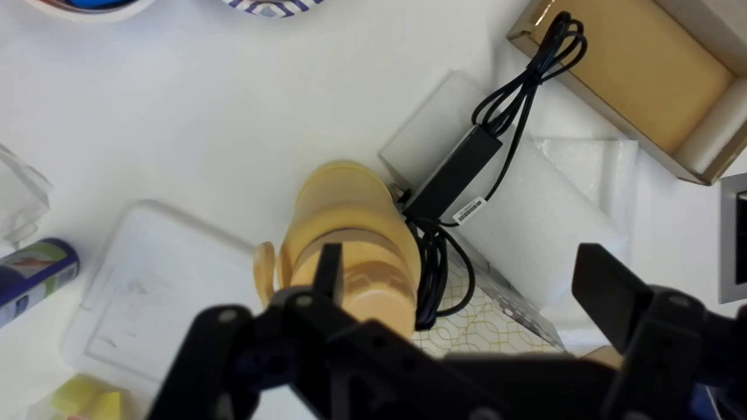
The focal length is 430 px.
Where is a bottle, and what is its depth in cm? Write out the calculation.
Location: (39, 267)
Edges: (13, 253), (43, 298)
Apparent size = √((43 − 13)² + (298 − 253)²) = 54 px
True size ≈ 4.6 cm
Distance from the camera = focal length × true size / apparent size = 430 × 4.6 / 54 = 36.6 cm
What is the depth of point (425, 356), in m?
0.09
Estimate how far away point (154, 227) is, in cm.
41.9
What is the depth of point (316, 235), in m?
0.23
